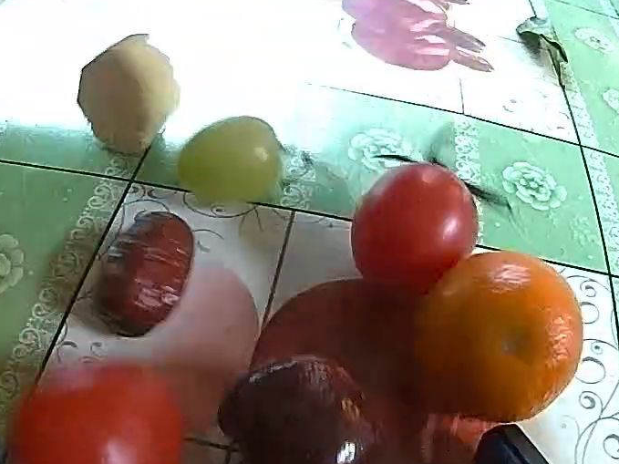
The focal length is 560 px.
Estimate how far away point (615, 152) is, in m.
0.169
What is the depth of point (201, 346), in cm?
12.8
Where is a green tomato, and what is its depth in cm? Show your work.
Position in the image: (232, 159)
Edge pixels: (178, 162), (281, 157)
Size in pixels = sqrt((281 - 178)**2 + (162 - 157)**2) = 103 px
Actual size ~ 2.7 cm
Depth = focal length * actual size / size in pixels = 560 * 2.7 / 103 = 14.7 cm
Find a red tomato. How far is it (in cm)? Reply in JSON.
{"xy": [99, 434], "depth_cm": 9.4}
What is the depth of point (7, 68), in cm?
19.5
